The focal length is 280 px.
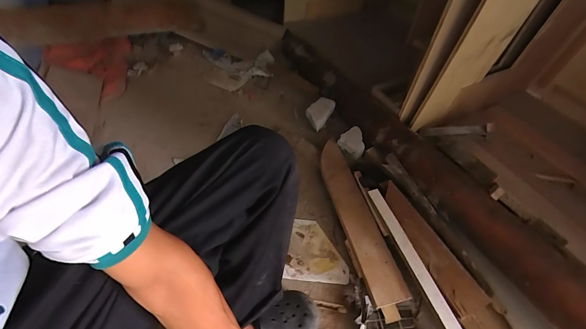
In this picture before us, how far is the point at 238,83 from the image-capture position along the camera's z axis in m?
1.207

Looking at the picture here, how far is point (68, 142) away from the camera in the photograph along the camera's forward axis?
0.743 ft

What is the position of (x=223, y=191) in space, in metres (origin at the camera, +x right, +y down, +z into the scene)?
(-0.093, 0.037, 0.375)

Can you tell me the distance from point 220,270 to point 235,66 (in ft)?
3.215

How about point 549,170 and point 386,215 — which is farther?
point 549,170

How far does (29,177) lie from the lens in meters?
0.204

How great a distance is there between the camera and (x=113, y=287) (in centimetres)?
32.7

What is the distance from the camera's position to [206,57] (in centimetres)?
124.3

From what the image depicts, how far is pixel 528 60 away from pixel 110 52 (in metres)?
1.694

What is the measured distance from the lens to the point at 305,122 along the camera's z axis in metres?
1.074

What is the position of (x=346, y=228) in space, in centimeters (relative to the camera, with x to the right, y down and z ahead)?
(15.2, 18.1, 77.8)

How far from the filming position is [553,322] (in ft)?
1.945

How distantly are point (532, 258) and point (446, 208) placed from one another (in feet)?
0.708

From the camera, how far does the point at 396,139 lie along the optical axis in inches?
37.59

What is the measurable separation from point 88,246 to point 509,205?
93.0 cm

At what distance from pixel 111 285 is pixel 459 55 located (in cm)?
95.1

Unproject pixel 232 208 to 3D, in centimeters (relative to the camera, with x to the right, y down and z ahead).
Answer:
(-8.3, 5.9, 37.8)

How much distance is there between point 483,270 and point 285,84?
0.978 metres

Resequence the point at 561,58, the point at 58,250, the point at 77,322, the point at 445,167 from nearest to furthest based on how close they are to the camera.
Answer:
the point at 58,250 → the point at 77,322 → the point at 445,167 → the point at 561,58

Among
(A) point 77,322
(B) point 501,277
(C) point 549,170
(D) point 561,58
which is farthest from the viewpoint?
(D) point 561,58

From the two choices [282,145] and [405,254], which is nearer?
[282,145]

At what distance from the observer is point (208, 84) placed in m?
1.177

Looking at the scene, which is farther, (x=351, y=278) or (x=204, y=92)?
(x=204, y=92)
